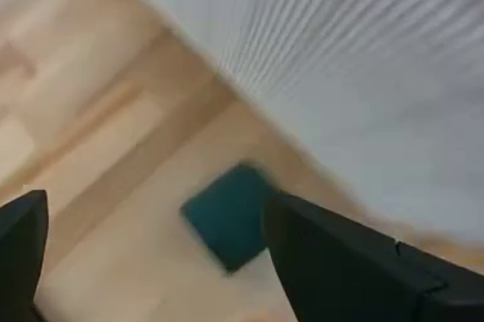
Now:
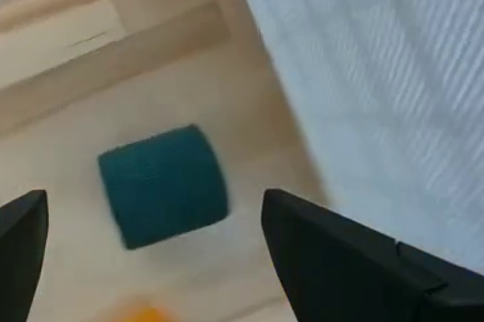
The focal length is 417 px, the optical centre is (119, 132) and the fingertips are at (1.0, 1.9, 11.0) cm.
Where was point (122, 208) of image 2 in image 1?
[212, 241]
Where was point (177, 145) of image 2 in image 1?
[235, 182]
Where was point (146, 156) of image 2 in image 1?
[216, 196]
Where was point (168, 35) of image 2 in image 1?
[198, 105]
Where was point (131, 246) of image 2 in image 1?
[230, 272]
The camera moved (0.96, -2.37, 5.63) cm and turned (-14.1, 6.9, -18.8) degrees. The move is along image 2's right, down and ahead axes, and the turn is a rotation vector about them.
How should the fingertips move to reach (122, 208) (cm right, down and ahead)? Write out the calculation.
Same point in image 1: (212, 241)
Lens distortion: small
Without the rotation = (212, 241) rotated by (14.1, -6.9, 18.8) degrees = (137, 151)
Parallax in y = 151 − 208 = -57 px
Pixels from centre = 151 − 132 = 19 px
Depth = (focal length × move down − pixels from centre × move ahead) ÷ parallax = (417 × (-2.37) − 19 × 5.63) ÷ (-57) = (-988.29 − 106.97) ÷ (-57) = -1095.26 ÷ (-57) = 19.2 cm
Right of the camera = (x − centre x) × depth ÷ focal length = (122 − 119) × 19.2 ÷ 417 = 0.1 cm
Down from the camera = (y − centre y) × depth ÷ focal length = (208 − 132) × 19.2 ÷ 417 = 3.5 cm
Offset = (right, down, depth) − fingertips = (0.1, 3.5, 19.2) − (1.0, 1.9, 11.0) = (-0.9, 1.6, 8.2) cm
Between the fingers? no
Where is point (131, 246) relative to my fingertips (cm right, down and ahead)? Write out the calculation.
Same point in image 1: (230, 272)
Lens distortion: small
Without the rotation = (230, 272) rotated by (14.1, -6.9, 18.8) degrees = (143, 183)
Parallax in y = 183 − 246 = -63 px
Pixels from centre = 183 − 132 = 51 px
Depth = (focal length × move down − pixels from centre × move ahead) ÷ parallax = (417 × (-2.37) − 51 × 5.63) ÷ (-63) = (-988.29 − 287.13) ÷ (-63) = -1275.42 ÷ (-63) = 20.2 cm
Right of the camera = (x − centre x) × depth ÷ focal length = (131 − 119) × 20.2 ÷ 417 = 0.6 cm
Down from the camera = (y − centre y) × depth ÷ focal length = (246 − 132) × 20.2 ÷ 417 = 5.5 cm
Offset = (right, down, depth) − fingertips = (0.6, 5.5, 20.2) − (1.0, 1.9, 11.0) = (-0.4, 3.6, 9.2) cm
Between the fingers? no
